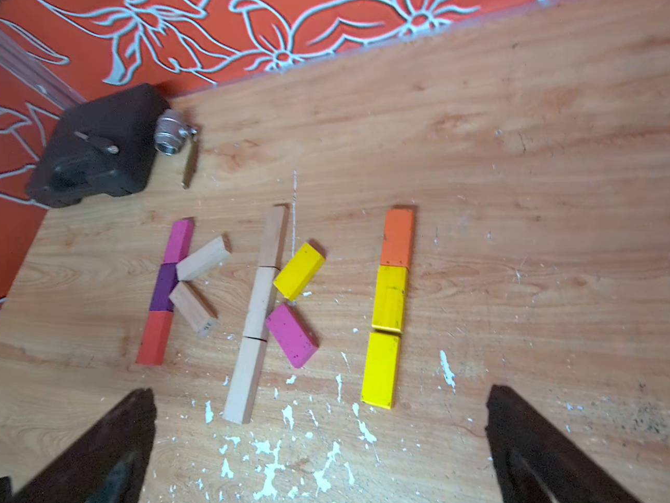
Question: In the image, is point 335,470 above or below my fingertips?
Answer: below

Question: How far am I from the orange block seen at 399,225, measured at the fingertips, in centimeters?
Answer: 29.7

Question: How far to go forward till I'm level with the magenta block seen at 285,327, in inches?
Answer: 8.6

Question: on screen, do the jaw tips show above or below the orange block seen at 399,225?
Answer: below

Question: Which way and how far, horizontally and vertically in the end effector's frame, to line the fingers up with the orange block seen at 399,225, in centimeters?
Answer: 8.2 to the right, 9.6 down

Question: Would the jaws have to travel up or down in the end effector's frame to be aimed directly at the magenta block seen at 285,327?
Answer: down

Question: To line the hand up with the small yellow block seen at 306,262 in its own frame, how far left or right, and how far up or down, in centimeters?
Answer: 2.1 to the left, 14.3 down

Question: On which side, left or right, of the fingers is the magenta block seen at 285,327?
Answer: left

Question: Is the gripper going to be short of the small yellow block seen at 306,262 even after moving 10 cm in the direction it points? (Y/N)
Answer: Y

